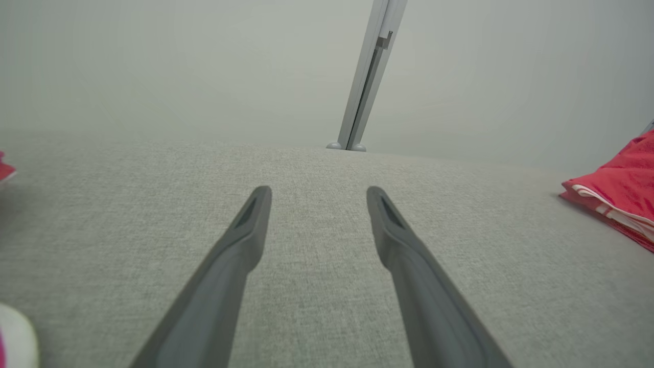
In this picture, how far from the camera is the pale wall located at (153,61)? It's 45.3 centimeters away.
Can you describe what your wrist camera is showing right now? My two grey gripper fingers are spread apart over a light grey, fabric-like surface, with nothing between them. Folded red cloth with white trim lies at the right edge, and small parts of a red item and a white, rounded item with some pink show at the left edge. A metal post stands at the back in front of a plain pale background.
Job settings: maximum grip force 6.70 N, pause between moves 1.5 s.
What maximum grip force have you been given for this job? 6.70 N
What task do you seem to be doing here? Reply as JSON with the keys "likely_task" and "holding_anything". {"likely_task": "handling cloth, perhaps folding or moving the red fabric", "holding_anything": false}
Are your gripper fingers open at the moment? Yes, they're open.
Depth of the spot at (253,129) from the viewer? 56.4 centimeters, roughly.
